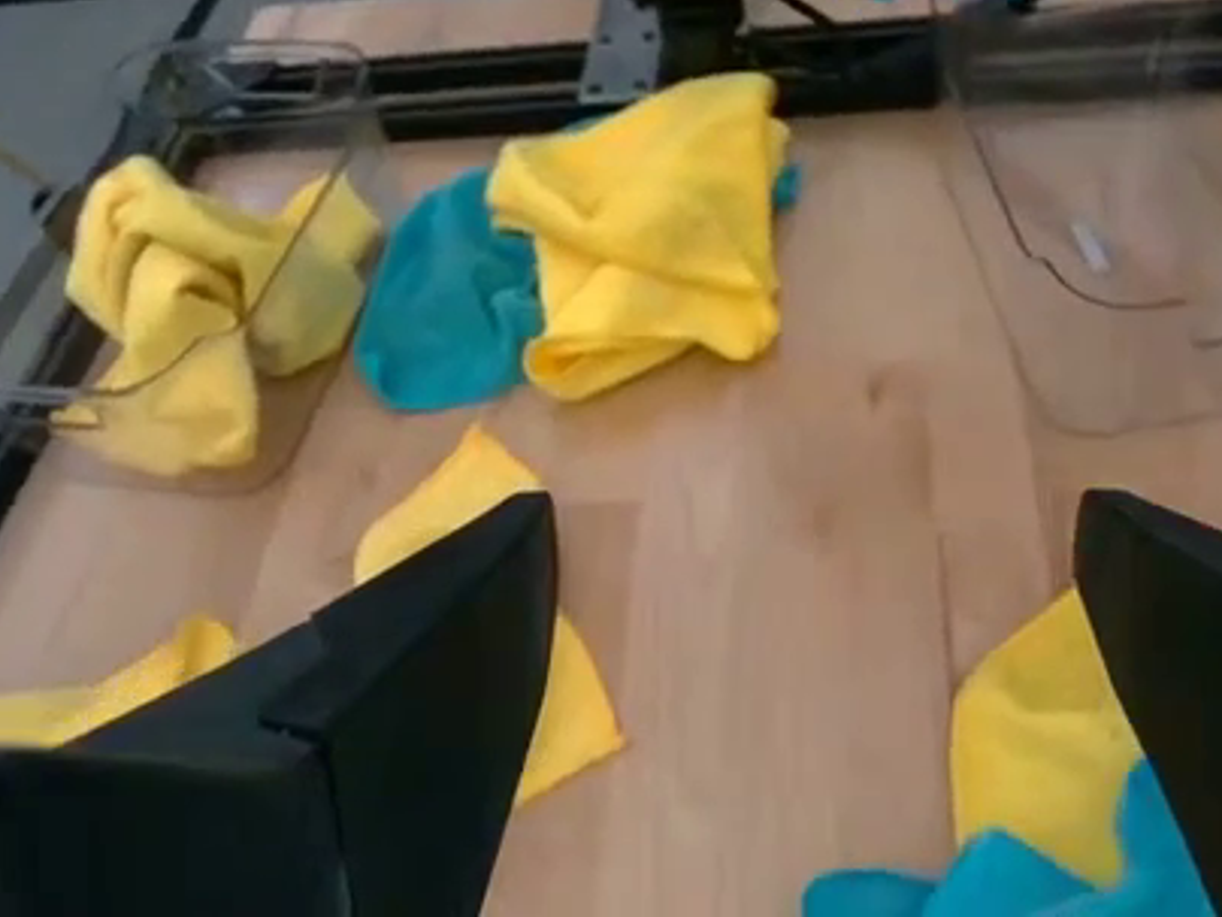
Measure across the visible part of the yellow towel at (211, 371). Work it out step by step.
True span: about 13.0 cm
Edges: (203, 465), (227, 206)
Apparent span = sqrt((227 - 203)^2 + (465 - 206)^2) = 260 px
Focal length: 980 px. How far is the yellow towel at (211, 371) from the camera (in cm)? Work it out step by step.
Distance = focal length * true span / apparent span = 980 * 13.0 / 260 = 49.0 cm
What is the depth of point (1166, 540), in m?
0.09
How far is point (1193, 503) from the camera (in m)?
0.44
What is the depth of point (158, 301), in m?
0.47
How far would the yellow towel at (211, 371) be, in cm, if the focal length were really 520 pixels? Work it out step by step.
Distance = focal length * true span / apparent span = 520 * 13.0 / 260 = 26.0 cm
